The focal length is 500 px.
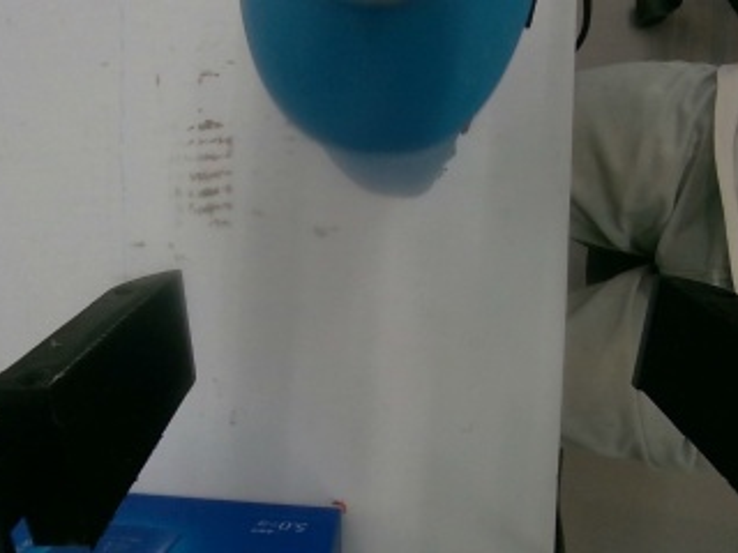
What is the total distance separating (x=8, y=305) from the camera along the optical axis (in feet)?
1.141

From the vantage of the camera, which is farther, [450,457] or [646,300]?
[646,300]

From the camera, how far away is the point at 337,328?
33.7cm

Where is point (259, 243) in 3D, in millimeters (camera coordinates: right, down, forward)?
(-74, -23, 336)

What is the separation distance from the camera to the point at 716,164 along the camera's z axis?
40.9 centimetres

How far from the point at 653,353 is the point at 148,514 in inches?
13.14

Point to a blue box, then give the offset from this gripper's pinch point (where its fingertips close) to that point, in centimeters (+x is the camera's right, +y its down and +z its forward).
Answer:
(222, 526), offset (-10.0, 15.0, 19.8)

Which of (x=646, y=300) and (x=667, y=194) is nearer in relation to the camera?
(x=667, y=194)

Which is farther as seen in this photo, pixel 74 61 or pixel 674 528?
pixel 674 528

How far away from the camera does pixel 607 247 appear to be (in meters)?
0.520

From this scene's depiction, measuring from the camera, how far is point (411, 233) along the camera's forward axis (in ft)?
1.088

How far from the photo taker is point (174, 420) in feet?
1.130

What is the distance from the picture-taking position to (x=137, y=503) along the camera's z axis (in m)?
0.335

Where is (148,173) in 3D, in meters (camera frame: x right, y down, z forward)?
(-0.150, -0.070, 0.338)

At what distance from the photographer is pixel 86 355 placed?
6.7 centimetres

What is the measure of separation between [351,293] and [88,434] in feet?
0.882

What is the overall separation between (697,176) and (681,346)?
0.415m

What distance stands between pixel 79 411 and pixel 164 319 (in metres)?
0.024
